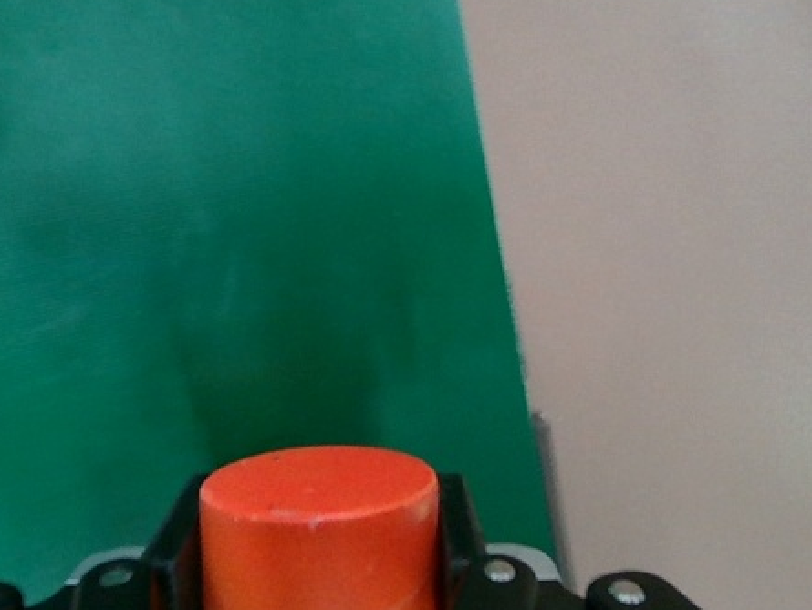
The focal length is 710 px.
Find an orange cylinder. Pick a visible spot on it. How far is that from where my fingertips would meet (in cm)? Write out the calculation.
Where the fingertips would meet: at (328, 511), depth ≈ 16.4 cm
Orange cylinder: at (320, 559), depth ≈ 11.8 cm
Ahead = object depth − fingertip depth = 11.8 − 16.4 = -4.6 cm
Right of the fingertips ≈ 0.2 cm
Down from the fingertips ≈ -1.0 cm
Straight-line distance = √(ahead² + right² + down²) = √((-4.6)² + 0.2² + (-1.0)²) = 4.7 cm
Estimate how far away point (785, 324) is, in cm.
31.9
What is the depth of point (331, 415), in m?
0.188
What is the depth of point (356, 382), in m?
0.190
